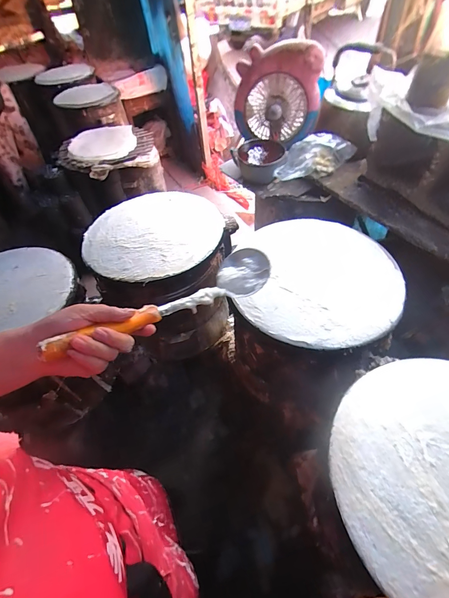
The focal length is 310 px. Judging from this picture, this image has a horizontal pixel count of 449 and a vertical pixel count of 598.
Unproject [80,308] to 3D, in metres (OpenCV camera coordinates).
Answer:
(-0.164, 0.011, 0.350)

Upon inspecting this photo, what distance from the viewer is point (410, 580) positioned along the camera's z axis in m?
0.367

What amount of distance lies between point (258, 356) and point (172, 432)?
76.5 cm

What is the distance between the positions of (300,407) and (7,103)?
2.202 metres

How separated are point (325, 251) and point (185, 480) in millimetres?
1050

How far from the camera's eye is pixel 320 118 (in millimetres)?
968

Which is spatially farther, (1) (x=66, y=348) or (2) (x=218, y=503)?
(2) (x=218, y=503)

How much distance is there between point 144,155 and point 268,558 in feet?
6.127

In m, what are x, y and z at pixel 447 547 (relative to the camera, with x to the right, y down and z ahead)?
(0.274, 0.306, 0.377)

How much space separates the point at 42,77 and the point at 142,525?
2.445m

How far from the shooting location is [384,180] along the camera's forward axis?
33.40 inches

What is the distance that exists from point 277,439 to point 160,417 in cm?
49.1

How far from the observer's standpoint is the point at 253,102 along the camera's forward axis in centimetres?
100.4

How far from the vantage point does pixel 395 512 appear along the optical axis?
40.6 centimetres

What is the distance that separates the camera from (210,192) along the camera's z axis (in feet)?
8.381

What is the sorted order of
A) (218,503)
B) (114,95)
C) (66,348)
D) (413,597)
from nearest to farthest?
(66,348)
(413,597)
(218,503)
(114,95)

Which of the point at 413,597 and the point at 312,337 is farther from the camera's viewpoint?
the point at 312,337

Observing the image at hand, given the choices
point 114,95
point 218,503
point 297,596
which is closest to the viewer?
point 297,596

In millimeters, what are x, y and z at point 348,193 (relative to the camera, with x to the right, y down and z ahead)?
(354, -302, 878)

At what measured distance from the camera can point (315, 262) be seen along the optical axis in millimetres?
708

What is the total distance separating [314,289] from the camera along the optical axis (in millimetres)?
650

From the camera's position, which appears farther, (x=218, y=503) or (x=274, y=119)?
(x=218, y=503)

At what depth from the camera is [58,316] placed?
1.111ft
